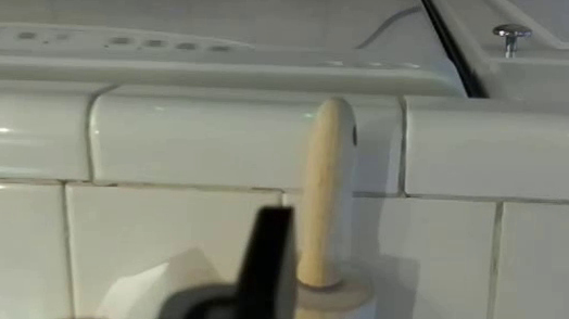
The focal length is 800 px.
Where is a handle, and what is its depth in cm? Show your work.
Location: (329, 178)
Edges: (322, 287), (333, 98)
Apparent size = sqrt((333 - 322)^2 + (287 - 98)^2) = 189 px
True size: about 9.1 cm
Distance = focal length * true size / apparent size = 800 * 9.1 / 189 = 38.5 cm
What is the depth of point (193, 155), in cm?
40.1
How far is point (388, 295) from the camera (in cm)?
42.3
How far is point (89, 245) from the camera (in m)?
0.418
